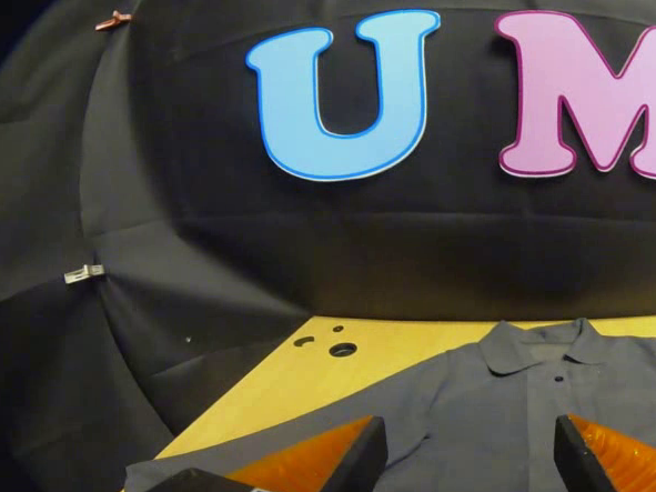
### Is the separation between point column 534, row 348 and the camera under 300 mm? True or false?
False.

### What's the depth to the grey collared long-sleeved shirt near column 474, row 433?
Maybe 33.2 cm.

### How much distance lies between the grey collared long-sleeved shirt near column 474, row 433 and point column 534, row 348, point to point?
About 20.9 cm, straight-line.

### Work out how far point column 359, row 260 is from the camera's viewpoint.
Roughly 65.4 cm.

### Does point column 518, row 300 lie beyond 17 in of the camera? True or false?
True.

